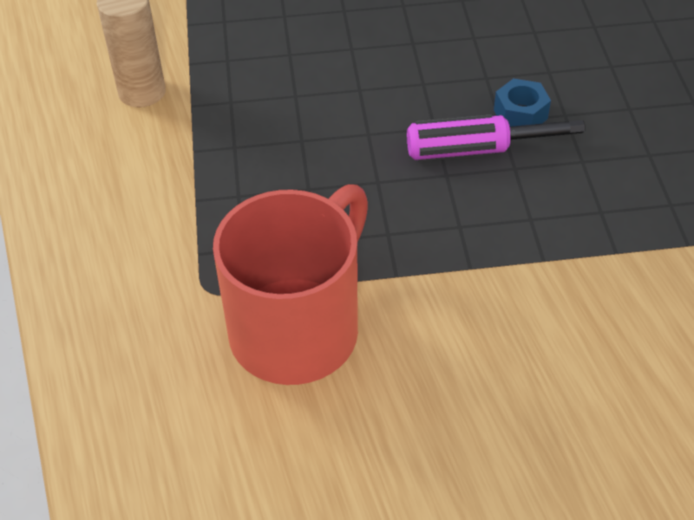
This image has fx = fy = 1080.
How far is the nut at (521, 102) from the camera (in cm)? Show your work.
Actual size ≈ 3.5 cm
Edges: (495, 100), (549, 106)
Size in the image = √((549 − 495)² + (106 − 100)²) = 54 px
Depth = focal length × actual size ÷ size in the image = 1080 × 3.5 ÷ 54 = 70.0 cm
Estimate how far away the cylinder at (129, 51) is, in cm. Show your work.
Actual size ≈ 3.2 cm
Edges: (109, 55), (157, 46)
Size in the image = √((157 − 109)² + (55 − 46)²) = 49 px
Depth = focal length × actual size ÷ size in the image = 1080 × 3.2 ÷ 49 = 70.5 cm
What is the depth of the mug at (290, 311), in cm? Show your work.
Actual size ≈ 10.7 cm
Edges: (290, 190), (290, 384)
Size in the image = 384 − 190 = 194 px
Depth = focal length × actual size ÷ size in the image = 1080 × 10.7 ÷ 194 = 59.6 cm
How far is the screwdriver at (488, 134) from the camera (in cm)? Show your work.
Actual size ≈ 11.7 cm
Edges: (408, 142), (584, 126)
Size in the image = √((584 − 408)² + (142 − 126)²) = 177 px
Depth = focal length × actual size ÷ size in the image = 1080 × 11.7 ÷ 177 = 71.4 cm
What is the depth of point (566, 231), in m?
0.668
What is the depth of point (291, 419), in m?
0.586
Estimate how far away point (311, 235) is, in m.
0.608
